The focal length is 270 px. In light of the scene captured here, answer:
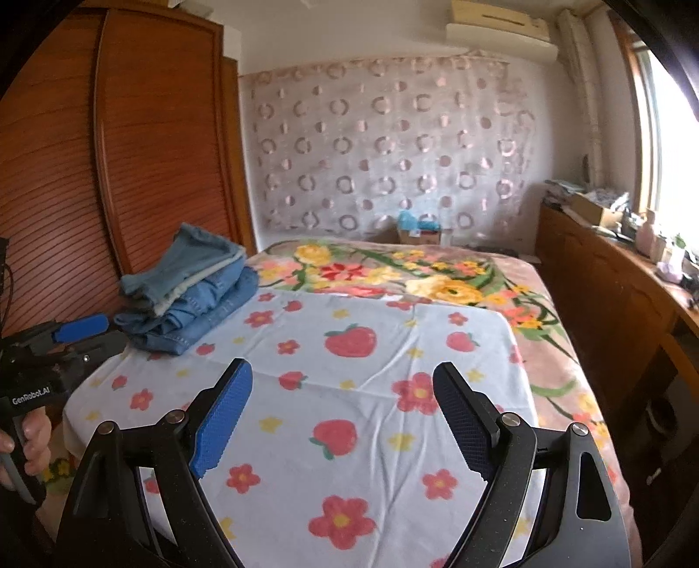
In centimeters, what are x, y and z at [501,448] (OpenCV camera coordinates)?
(4.9, 4.9, 6.1)

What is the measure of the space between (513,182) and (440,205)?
25.03 inches

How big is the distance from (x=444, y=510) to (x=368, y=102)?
2191mm

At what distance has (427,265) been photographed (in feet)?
4.16

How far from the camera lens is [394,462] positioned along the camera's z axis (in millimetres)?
229

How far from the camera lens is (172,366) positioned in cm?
35.8

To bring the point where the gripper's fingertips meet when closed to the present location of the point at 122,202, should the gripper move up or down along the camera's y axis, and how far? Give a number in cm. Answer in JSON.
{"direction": "up", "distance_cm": 34.7}

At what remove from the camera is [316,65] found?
5.170 feet

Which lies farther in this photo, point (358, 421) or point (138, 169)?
point (138, 169)

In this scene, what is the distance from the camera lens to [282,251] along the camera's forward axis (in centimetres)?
146.0

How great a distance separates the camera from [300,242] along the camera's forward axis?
155.9 centimetres

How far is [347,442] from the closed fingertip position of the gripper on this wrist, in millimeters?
178

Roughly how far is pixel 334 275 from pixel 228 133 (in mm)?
953

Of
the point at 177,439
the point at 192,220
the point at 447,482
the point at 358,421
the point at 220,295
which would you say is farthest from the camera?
the point at 192,220

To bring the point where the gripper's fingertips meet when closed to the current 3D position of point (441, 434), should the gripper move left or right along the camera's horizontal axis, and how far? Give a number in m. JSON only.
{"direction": "right", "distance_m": 0.106}

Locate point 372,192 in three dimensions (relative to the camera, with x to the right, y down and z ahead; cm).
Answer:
(23.8, -76.2, 202.3)

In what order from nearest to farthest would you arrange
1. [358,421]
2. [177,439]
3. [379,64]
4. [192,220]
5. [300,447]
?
[177,439] < [300,447] < [358,421] < [192,220] < [379,64]

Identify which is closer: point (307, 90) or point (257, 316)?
point (257, 316)

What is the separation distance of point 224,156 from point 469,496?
1.52 metres

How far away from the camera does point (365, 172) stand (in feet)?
6.41

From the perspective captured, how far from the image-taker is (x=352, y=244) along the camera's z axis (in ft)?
5.05

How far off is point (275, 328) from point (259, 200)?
7.048 ft

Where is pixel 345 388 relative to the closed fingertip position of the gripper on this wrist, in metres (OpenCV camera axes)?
(0.003, 0.088, 0.195)

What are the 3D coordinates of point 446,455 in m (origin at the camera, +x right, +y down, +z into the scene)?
(0.108, 0.172, 0.225)

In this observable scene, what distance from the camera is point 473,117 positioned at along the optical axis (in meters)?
1.50

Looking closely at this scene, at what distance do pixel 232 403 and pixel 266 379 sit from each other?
26.6cm

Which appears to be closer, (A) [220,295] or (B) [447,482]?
(B) [447,482]
